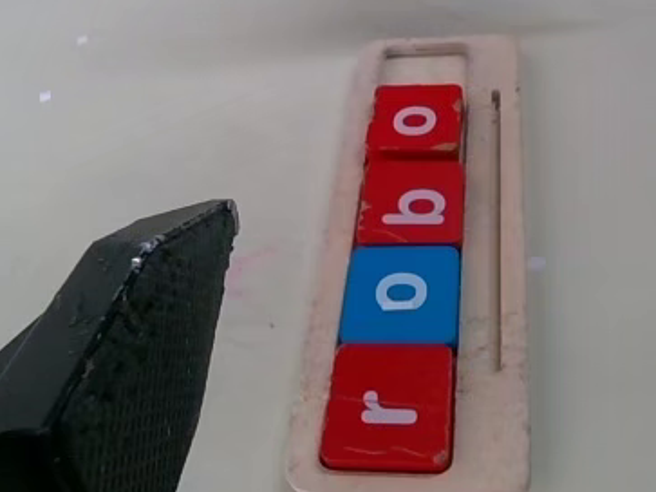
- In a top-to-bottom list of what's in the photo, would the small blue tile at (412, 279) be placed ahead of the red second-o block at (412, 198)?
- No.
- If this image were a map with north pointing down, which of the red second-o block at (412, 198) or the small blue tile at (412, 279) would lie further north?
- The small blue tile.
